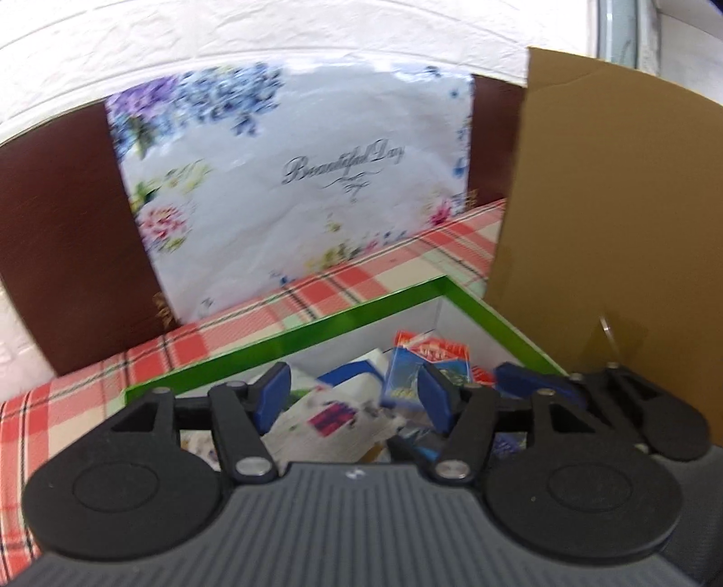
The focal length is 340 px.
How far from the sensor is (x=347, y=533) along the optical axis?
4.3 cm

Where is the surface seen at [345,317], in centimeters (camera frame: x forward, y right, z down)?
(24.9, -0.5, 2.0)

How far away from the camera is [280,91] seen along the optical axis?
27.6cm

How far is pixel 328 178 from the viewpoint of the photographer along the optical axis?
359 mm

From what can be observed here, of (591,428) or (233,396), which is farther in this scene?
(233,396)

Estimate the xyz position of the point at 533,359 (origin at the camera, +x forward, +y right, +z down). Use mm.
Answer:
(220, 135, 51)

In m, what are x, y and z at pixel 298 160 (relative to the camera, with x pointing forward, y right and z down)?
(0.326, -0.055, -0.133)

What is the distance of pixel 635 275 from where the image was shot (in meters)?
0.178

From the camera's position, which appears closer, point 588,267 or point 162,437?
point 162,437

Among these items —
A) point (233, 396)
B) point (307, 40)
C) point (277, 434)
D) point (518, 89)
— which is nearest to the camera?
point (233, 396)

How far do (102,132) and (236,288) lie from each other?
0.221 m

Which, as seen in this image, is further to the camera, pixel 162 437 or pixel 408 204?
pixel 408 204

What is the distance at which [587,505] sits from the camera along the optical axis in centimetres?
4.0

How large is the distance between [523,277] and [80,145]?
1.366 feet

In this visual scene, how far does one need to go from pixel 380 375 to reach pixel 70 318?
11.93 inches

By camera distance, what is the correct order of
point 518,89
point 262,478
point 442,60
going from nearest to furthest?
point 262,478 → point 442,60 → point 518,89

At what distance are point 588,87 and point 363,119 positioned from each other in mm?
246

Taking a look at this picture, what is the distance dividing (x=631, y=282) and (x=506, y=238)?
5.45 inches

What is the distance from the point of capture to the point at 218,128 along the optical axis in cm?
26.1

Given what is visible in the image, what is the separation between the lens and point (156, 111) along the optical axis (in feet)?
0.719

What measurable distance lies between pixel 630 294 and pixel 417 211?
0.330 metres

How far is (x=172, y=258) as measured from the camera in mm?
293

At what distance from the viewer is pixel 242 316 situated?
1.138ft
